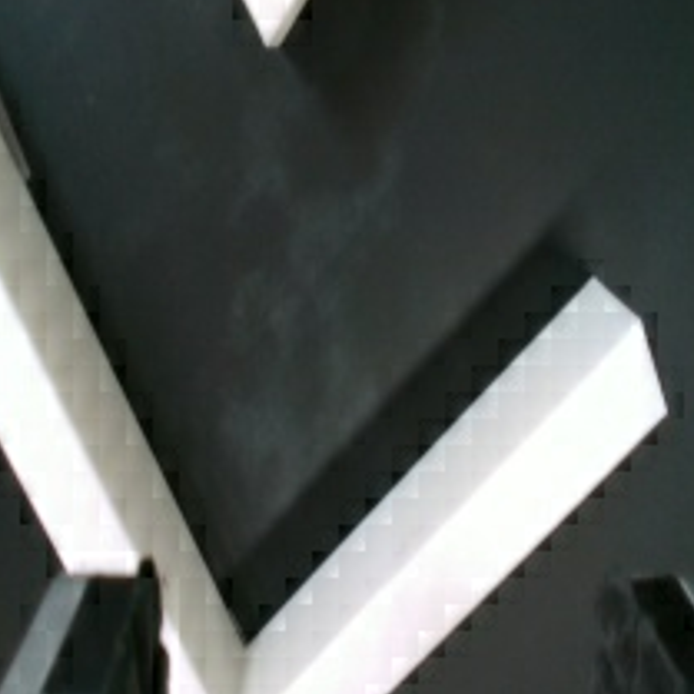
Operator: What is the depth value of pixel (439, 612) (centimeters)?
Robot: 17.1
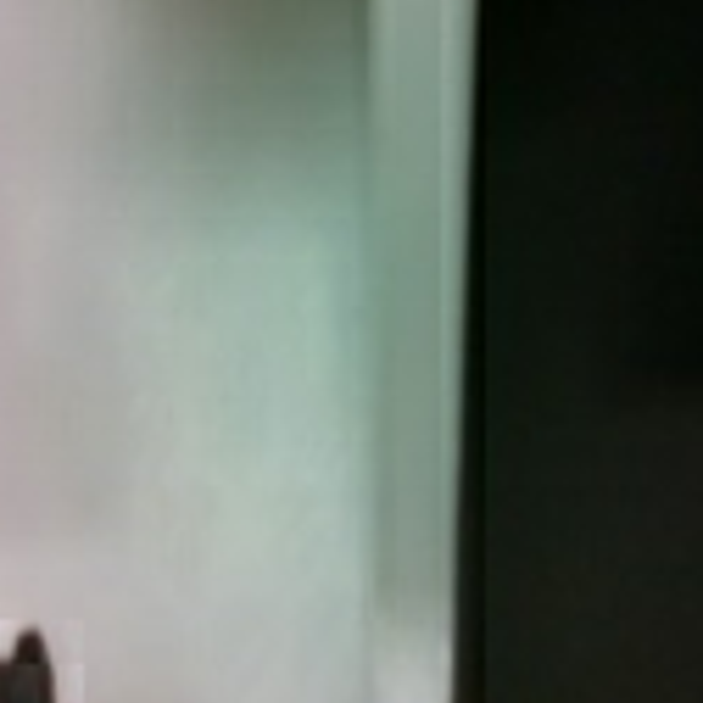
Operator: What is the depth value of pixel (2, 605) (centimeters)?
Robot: 10.9
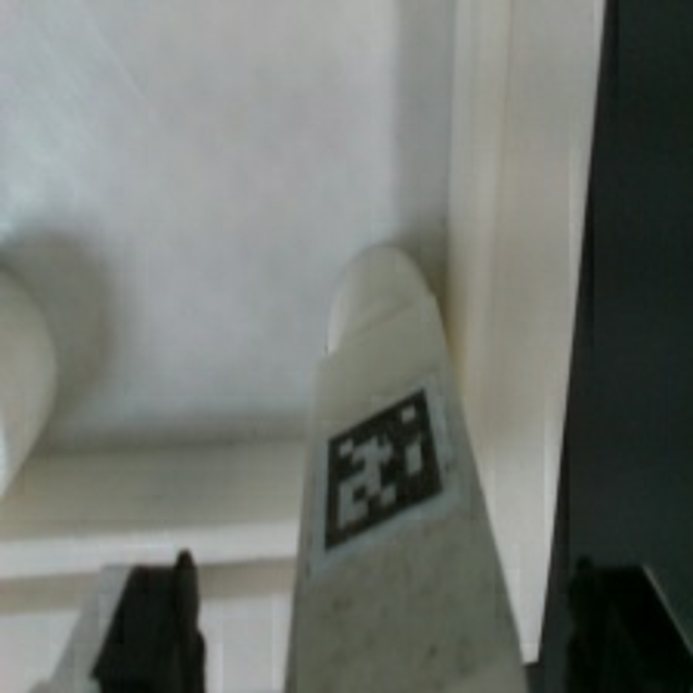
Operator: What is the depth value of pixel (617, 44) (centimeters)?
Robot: 13.3
